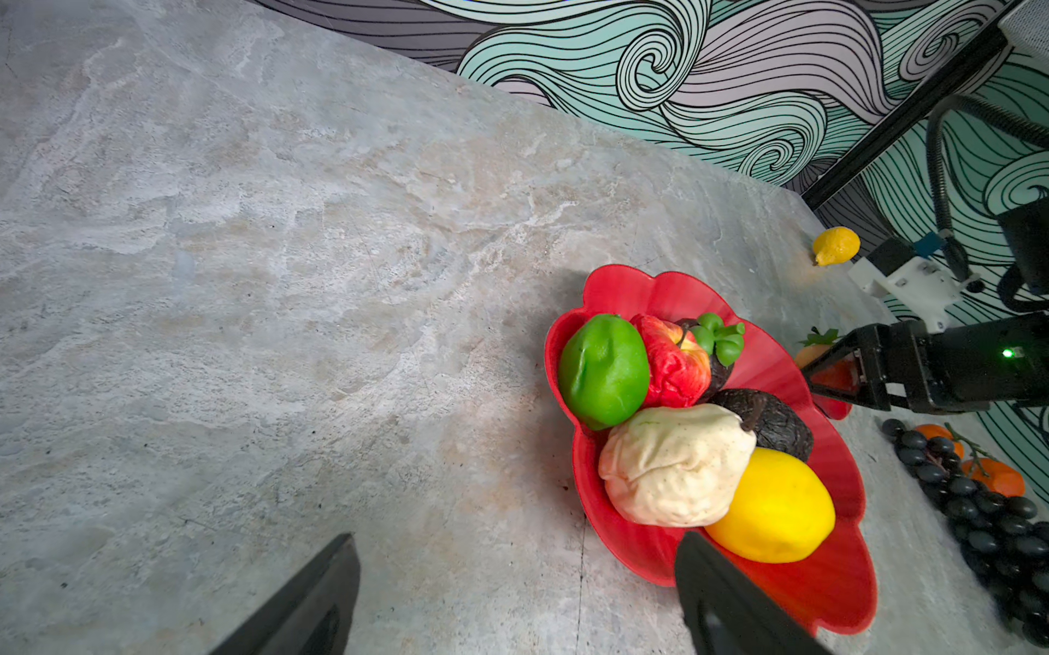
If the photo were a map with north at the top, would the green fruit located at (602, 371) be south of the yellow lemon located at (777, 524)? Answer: no
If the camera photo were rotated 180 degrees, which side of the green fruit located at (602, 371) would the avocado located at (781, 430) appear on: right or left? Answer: left
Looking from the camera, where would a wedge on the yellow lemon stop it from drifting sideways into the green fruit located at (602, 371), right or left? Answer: left
